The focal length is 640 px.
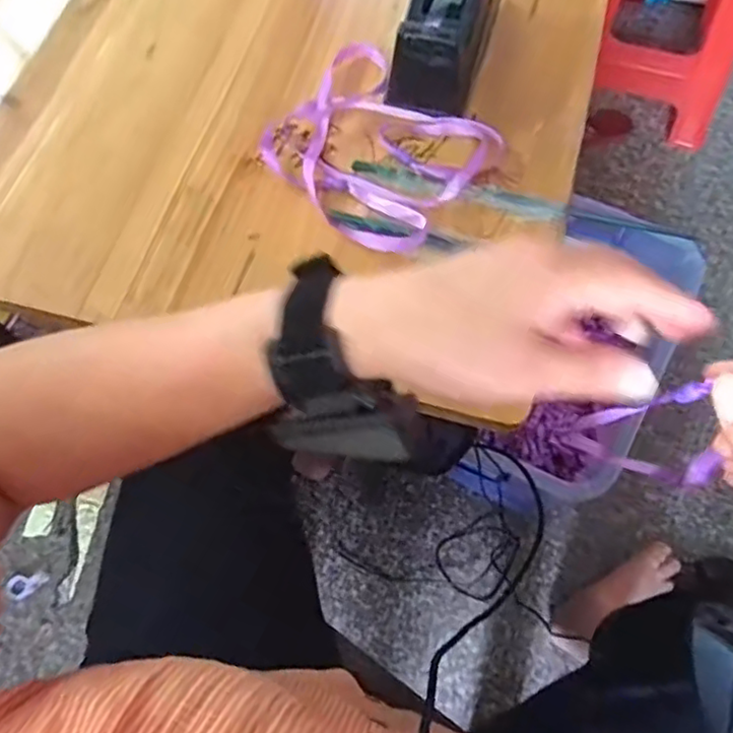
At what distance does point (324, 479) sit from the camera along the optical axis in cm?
108.5

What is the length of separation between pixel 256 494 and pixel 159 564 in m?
0.114

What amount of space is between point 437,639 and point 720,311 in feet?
2.732

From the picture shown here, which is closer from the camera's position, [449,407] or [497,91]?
[449,407]

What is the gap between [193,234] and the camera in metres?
0.444

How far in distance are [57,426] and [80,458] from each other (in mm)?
24

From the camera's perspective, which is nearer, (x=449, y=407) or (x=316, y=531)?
(x=449, y=407)

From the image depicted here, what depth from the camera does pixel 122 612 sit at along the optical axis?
1.934ft

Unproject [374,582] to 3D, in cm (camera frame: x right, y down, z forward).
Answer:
(1.2, 35.2, 103.7)

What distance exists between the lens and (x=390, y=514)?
3.553 ft

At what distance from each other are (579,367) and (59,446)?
24.3 cm

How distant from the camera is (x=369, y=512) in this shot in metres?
1.084

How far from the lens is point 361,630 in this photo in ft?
3.302

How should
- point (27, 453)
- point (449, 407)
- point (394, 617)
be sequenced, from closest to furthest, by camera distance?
point (27, 453) < point (449, 407) < point (394, 617)

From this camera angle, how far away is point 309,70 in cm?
51.5

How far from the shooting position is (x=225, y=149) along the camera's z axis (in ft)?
1.561

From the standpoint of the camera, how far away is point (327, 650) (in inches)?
26.62

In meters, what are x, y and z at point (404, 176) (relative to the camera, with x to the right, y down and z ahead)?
(0.027, -0.136, 0.453)

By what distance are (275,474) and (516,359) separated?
1.521 ft

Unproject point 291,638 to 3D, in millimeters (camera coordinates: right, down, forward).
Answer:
(-79, 286, 669)

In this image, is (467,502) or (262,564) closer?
(262,564)

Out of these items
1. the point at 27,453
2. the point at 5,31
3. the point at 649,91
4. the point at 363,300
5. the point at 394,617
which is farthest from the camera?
the point at 649,91

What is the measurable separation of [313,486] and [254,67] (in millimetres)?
725
